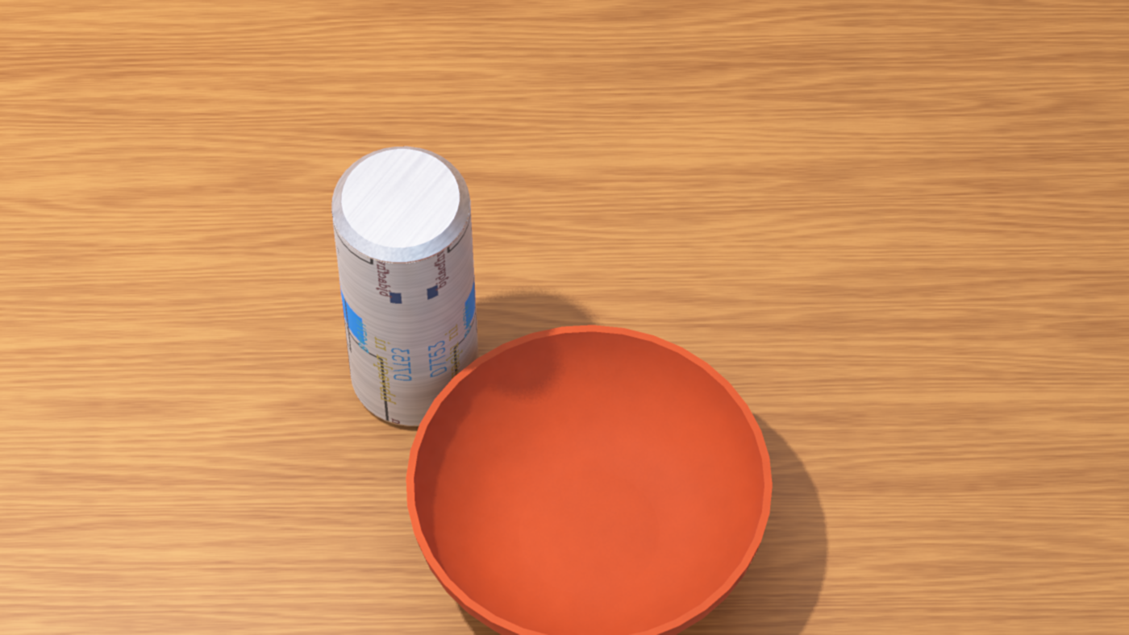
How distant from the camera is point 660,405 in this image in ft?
4.77

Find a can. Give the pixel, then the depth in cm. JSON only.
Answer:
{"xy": [405, 279], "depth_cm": 137.1}

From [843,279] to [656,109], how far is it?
0.12 meters

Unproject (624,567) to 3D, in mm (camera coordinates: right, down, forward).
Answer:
(24, 100, 1434)

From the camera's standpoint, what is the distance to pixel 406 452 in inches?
57.75

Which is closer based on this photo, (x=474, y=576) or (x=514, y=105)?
(x=474, y=576)

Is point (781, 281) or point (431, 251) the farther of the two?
point (781, 281)

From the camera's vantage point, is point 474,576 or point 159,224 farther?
point 159,224

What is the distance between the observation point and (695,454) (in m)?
1.45

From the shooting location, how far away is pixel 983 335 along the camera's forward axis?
4.901ft

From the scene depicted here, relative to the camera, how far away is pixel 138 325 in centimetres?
149.9

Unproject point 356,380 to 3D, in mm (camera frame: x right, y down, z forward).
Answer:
(-85, 26, 1464)

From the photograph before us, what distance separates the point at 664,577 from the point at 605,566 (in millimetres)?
24

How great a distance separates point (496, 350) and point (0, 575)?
0.22m

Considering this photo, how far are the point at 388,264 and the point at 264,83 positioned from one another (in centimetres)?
22.5

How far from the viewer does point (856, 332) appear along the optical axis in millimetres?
1495

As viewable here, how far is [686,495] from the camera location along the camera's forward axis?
4.750 ft

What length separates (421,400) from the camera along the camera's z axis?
1.45 meters
